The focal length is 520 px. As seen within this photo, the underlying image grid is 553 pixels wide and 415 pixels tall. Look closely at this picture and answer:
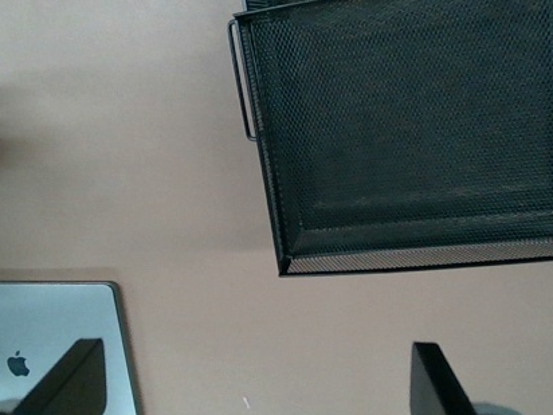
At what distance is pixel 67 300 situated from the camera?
25.42 inches

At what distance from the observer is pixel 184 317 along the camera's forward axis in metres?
0.628

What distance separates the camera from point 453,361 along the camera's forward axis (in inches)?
22.58

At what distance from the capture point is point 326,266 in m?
0.405

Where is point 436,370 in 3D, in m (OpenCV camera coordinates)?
(0.040, 0.040, 0.131)

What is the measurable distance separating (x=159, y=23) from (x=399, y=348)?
0.432m

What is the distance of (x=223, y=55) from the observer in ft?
1.694

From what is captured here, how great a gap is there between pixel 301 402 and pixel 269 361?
63mm

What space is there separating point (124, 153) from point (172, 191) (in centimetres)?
6.7

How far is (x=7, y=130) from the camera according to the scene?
59.6cm

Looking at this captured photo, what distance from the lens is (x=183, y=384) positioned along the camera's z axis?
0.659 meters

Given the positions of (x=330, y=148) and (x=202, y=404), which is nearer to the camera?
(x=330, y=148)

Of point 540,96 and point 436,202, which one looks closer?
point 540,96

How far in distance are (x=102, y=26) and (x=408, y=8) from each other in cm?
32.8

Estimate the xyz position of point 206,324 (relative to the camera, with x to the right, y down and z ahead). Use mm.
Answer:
(-82, 136, 624)

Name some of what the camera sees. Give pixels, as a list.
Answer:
- black wire-mesh basket (428, 109)

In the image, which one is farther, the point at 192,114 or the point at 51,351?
the point at 51,351

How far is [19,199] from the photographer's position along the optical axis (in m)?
0.622
